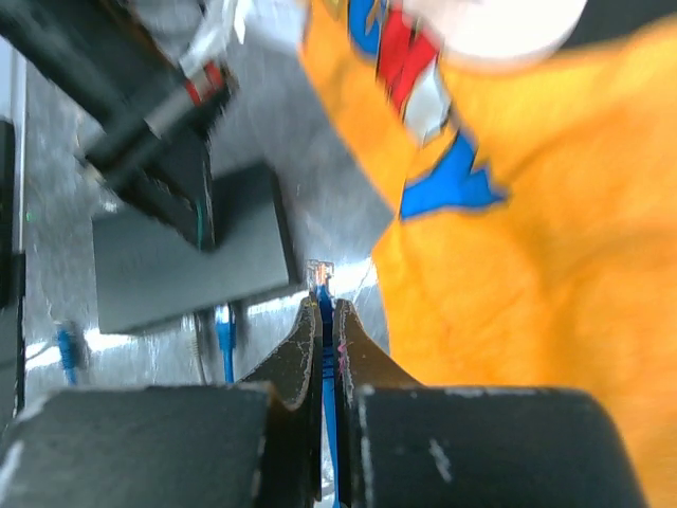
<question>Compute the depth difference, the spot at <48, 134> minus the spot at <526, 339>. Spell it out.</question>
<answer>Twenty-two centimetres.</answer>
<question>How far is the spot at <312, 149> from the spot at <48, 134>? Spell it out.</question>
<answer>Twenty-eight centimetres.</answer>
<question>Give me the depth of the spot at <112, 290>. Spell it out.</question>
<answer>Thirty-two centimetres.</answer>
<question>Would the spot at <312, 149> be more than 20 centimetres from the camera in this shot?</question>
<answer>Yes.</answer>
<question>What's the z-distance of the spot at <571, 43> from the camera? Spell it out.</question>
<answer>Sixteen centimetres.</answer>
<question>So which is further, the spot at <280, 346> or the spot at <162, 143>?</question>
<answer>The spot at <162, 143>.</answer>
